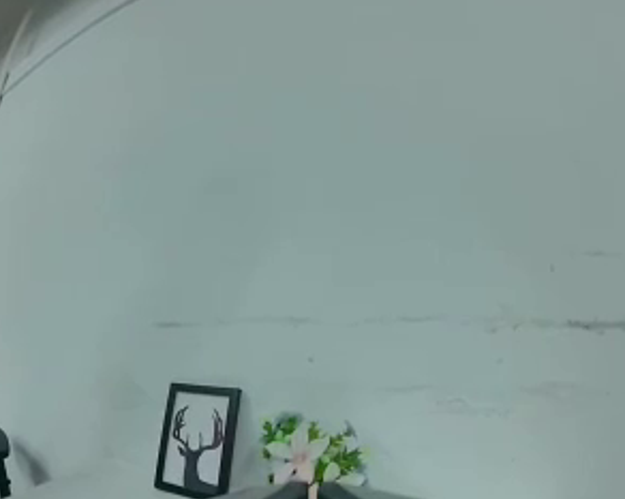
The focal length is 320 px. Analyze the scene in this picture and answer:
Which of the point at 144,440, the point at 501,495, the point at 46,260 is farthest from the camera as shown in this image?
the point at 46,260

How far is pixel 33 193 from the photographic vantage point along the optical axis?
2.952 feet

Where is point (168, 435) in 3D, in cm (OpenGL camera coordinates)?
(-27.5, -33.8, -50.6)

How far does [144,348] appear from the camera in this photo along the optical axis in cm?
60.8

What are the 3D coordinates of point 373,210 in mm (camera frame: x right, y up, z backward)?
(101, 65, -540)

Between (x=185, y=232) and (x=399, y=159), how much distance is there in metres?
0.430

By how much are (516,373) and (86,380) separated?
897 millimetres

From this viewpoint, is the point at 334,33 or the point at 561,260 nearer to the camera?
the point at 561,260

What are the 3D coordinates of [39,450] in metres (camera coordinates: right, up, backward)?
(-0.817, -0.548, -0.656)

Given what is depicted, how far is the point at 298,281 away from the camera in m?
0.546

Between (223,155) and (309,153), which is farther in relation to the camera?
(223,155)

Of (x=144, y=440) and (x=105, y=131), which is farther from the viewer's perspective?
(x=105, y=131)

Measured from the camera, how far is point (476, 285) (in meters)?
0.462

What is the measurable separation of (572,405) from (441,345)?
227 mm

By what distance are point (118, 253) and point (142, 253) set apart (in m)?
0.080

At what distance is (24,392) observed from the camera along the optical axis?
2.365 ft

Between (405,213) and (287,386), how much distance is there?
1.138 ft

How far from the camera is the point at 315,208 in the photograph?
1.872ft

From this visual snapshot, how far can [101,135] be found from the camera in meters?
0.824

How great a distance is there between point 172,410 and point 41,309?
0.575m

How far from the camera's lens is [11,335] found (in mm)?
792

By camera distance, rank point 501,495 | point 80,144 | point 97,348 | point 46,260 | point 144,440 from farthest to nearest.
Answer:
1. point 80,144
2. point 46,260
3. point 97,348
4. point 144,440
5. point 501,495

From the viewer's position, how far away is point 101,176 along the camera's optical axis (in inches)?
30.64
